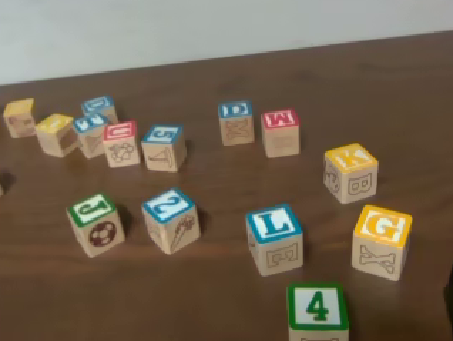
Operator: Wider than 0.06 meters? I mean the block at 382,227.
a. No
b. Yes
Robot: a.
Operator: So how far away from us is the block at 382,227 in this picture?
a. 0.164 meters
b. 0.287 meters
c. 0.503 meters
d. 0.094 meters
Robot: b.
